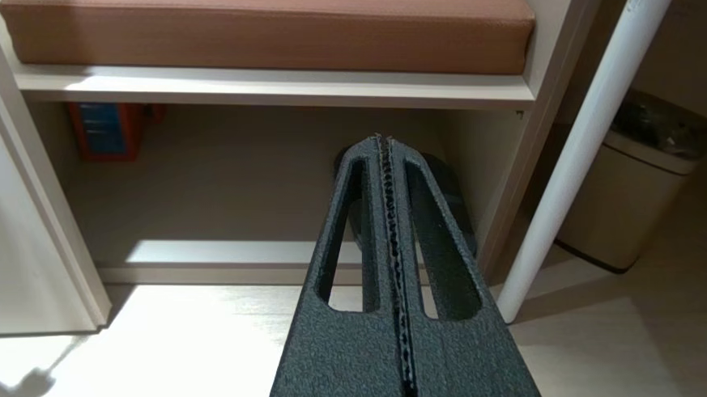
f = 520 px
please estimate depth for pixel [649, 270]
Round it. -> Pixel [649, 270] has a depth from the camera of 104cm.
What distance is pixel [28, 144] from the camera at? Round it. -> From where the picture was taken, pixel [28, 144] is about 61cm away.
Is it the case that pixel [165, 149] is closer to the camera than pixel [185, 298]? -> no
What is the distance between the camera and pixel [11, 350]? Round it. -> In camera coordinates, pixel [11, 350] has a depth of 82cm.
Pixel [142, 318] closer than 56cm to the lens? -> no
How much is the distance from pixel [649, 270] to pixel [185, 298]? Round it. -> Between pixel [649, 270] and pixel [185, 298], the distance is 89cm.
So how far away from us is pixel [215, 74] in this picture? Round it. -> The distance from the camera to pixel [215, 74] comes out to 68cm.
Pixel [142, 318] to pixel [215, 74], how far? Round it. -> The straight-line distance between pixel [142, 318] and pixel [215, 74] is 46cm.
